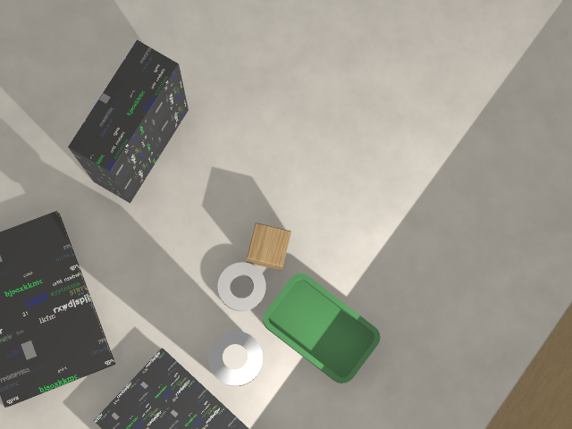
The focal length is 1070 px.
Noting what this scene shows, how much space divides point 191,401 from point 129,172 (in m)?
0.310

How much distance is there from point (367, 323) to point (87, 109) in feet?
1.591

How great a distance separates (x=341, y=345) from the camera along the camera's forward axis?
143.9 centimetres

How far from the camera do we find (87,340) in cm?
141.3

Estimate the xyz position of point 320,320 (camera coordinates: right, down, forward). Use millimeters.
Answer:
(46, 143, 1443)

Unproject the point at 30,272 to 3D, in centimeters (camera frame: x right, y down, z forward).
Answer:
(-33.8, 7.6, 142.5)

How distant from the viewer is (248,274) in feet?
4.705

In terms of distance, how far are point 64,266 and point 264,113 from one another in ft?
1.125

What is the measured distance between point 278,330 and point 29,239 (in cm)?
35.2

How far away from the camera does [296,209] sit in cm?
147.0

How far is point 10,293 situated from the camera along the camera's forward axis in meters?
1.420

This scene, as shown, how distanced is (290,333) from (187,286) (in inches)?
6.06

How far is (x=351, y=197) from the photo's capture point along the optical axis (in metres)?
1.476

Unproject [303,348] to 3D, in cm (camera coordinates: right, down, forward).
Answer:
(2.3, 18.0, 143.7)

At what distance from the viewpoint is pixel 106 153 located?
1.257 metres

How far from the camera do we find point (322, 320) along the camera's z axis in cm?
144.4

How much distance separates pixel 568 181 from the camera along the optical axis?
1490mm

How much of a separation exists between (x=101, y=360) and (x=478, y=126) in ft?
1.998
